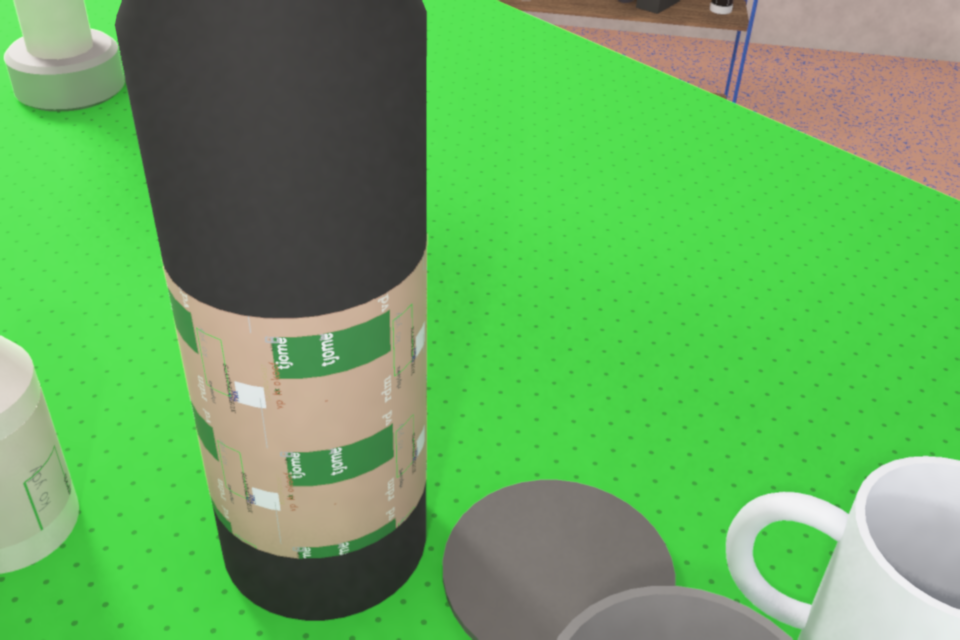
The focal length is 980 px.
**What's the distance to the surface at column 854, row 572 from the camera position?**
0.323 m

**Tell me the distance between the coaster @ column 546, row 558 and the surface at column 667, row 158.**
0.370 m

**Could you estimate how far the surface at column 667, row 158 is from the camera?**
0.698 m

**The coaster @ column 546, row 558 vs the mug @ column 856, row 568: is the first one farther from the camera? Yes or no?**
Yes

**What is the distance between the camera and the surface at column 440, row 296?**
0.563 m

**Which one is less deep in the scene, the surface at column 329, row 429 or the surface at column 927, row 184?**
The surface at column 329, row 429

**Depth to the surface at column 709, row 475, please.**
0.463 m

